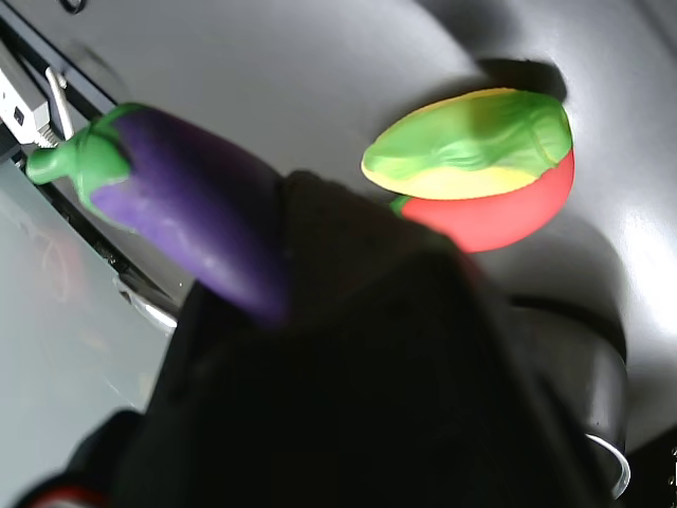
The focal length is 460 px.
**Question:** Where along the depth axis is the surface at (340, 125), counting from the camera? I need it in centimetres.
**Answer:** 27.1 cm

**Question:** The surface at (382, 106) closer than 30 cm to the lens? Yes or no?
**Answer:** yes

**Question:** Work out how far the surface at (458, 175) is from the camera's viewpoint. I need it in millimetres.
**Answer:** 205 mm

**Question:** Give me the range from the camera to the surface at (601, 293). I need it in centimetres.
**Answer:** 26.4 cm

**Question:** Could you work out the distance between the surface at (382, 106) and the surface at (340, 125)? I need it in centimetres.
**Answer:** 3.2 cm

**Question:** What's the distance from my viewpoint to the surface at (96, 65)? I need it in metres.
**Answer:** 0.312 m

